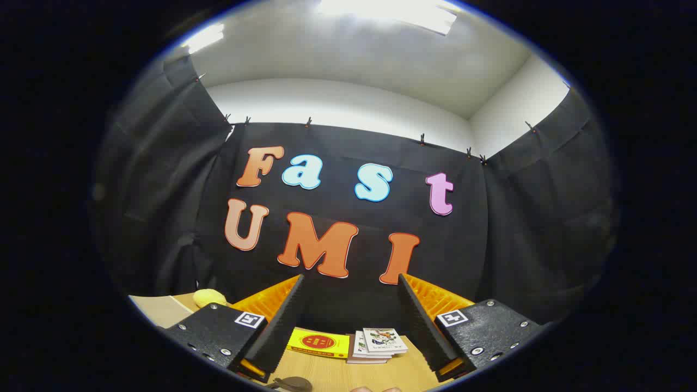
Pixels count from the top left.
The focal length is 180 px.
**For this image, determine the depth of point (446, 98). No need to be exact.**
It's roughly 1.60 m from the lens.

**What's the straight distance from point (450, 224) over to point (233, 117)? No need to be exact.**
2.25 m or so.

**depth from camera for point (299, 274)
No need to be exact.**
0.80 m or so.

